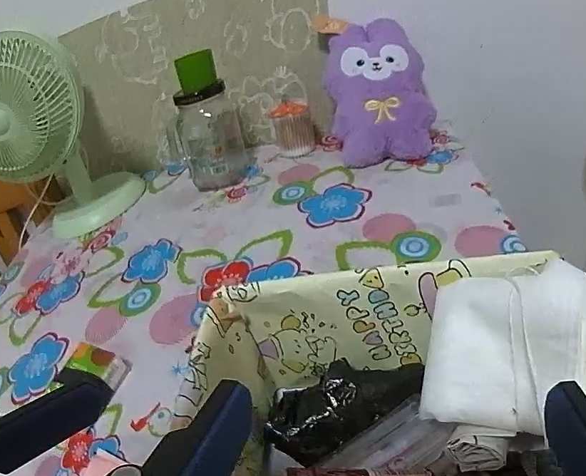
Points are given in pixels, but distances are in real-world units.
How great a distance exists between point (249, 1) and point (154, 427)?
1.871 ft

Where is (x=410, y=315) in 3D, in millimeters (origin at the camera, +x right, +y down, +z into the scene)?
(64, 43, 233)

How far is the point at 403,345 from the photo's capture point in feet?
0.797

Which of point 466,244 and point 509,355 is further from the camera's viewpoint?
point 466,244

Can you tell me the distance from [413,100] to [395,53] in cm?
7.6

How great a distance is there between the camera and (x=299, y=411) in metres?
0.235

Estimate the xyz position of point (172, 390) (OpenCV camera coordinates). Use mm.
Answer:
(-99, 115, 321)

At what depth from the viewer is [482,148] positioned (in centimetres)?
68.6

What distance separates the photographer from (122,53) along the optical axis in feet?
2.101

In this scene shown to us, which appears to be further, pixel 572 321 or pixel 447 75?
pixel 447 75

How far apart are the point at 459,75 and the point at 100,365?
62.2 cm

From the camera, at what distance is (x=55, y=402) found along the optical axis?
0.444 feet

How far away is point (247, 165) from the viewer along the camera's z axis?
0.616m

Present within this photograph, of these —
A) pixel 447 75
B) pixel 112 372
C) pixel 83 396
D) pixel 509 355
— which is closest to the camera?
pixel 83 396

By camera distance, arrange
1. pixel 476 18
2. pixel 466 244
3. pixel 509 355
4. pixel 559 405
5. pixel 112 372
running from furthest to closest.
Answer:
pixel 476 18, pixel 466 244, pixel 112 372, pixel 509 355, pixel 559 405

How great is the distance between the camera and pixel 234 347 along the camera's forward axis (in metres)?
0.239

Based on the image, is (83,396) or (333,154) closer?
(83,396)

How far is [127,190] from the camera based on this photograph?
64.9cm

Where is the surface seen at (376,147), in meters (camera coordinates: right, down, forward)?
(0.102, -0.115, 0.542)

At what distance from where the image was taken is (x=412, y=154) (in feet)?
1.775

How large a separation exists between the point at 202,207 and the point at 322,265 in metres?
0.230

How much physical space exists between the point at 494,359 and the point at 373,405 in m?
0.077

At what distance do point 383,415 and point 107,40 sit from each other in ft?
2.254
